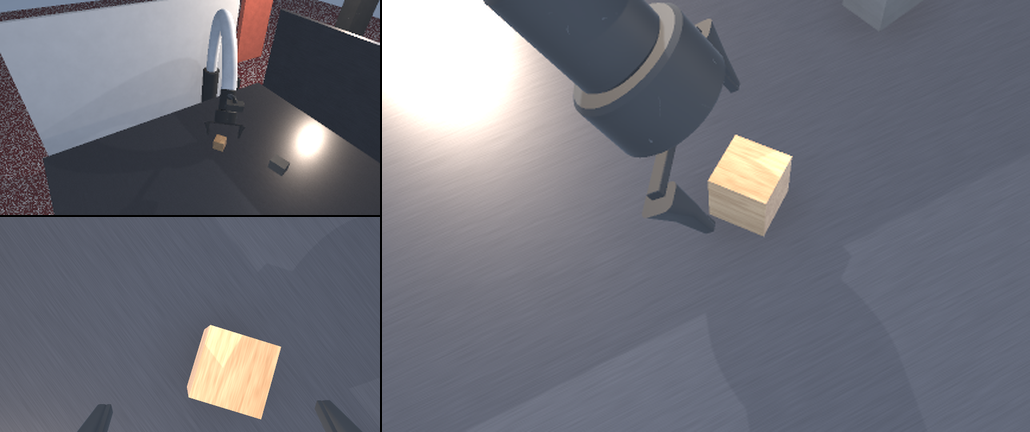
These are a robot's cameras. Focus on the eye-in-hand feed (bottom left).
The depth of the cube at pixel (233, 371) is 152 millimetres.
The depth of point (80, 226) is 196 millimetres.
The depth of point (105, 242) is 196 millimetres.
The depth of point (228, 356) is 153 millimetres.
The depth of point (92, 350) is 190 millimetres.
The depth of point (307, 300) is 197 millimetres.
